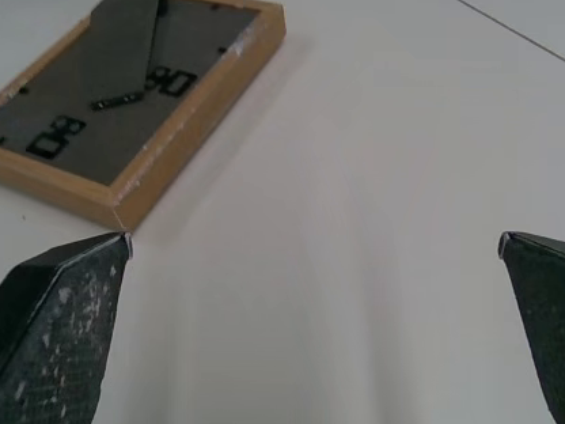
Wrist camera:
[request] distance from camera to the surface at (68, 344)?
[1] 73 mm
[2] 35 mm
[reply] 1
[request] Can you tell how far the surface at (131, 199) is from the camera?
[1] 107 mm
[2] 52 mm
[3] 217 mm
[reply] 3
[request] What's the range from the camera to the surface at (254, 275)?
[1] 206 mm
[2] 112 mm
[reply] 1
